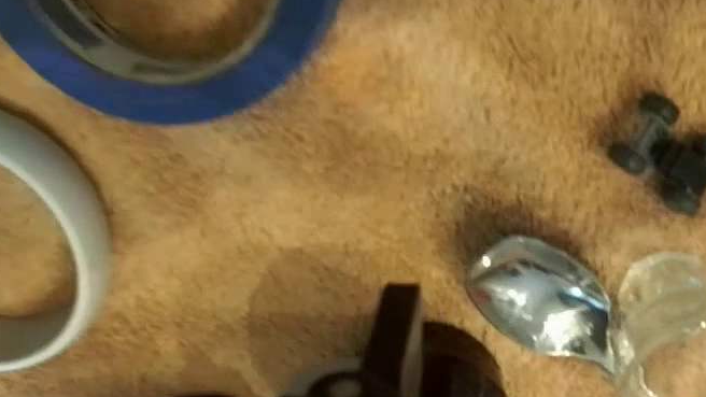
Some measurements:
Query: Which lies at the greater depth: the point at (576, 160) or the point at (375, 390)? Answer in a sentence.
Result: Of the point at (576, 160) and the point at (375, 390), the one farther from the camera is the point at (576, 160).
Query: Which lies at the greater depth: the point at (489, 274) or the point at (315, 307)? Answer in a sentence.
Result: Of the point at (489, 274) and the point at (315, 307), the one farther from the camera is the point at (315, 307).
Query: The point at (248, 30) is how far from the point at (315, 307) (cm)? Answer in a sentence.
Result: As the crow flies, the point at (315, 307) to the point at (248, 30) is 10.1 cm.
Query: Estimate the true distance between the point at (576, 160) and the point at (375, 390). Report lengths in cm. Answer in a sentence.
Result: As the crow flies, the point at (576, 160) to the point at (375, 390) is 15.7 cm.
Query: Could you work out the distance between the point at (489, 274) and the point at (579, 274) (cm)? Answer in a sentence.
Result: A string stretched from the point at (489, 274) to the point at (579, 274) would measure 3.3 cm.
